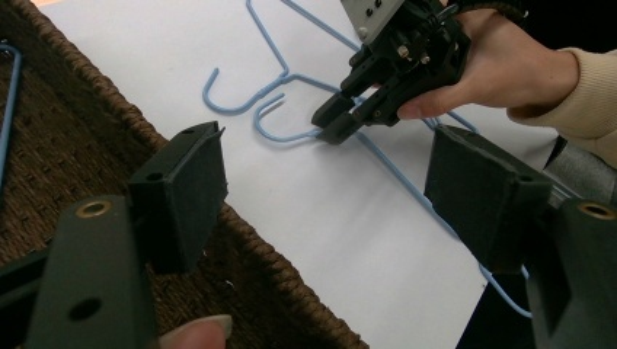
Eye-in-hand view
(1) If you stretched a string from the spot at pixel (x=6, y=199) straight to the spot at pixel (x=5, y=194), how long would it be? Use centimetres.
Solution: 0.5 cm
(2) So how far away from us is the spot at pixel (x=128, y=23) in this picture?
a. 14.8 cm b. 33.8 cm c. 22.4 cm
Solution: b.
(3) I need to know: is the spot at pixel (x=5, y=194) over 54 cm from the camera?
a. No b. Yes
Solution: a.
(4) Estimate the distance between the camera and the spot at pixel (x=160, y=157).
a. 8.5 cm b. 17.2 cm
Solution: a.
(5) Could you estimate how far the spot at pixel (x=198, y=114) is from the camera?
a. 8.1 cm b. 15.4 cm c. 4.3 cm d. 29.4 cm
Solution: d.
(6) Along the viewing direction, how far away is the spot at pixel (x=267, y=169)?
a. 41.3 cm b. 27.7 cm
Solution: b.
